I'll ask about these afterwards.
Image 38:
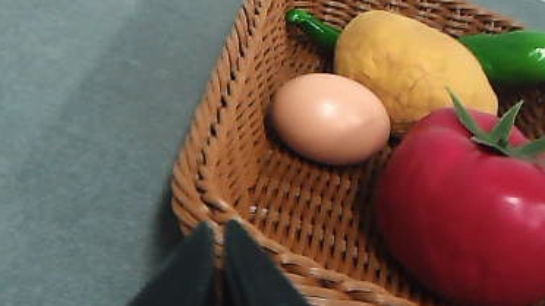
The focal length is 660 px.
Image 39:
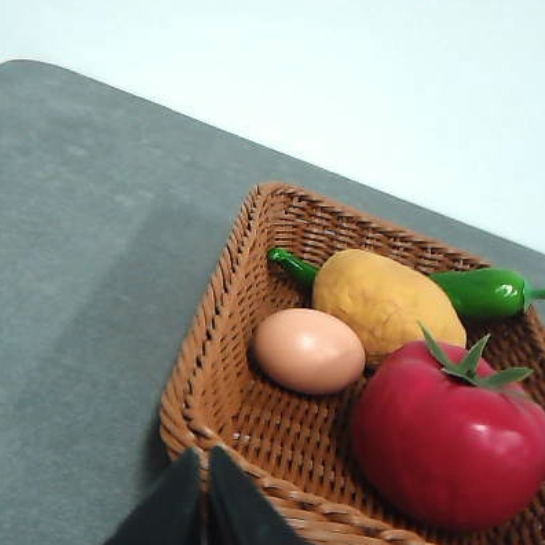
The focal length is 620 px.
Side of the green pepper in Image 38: right.
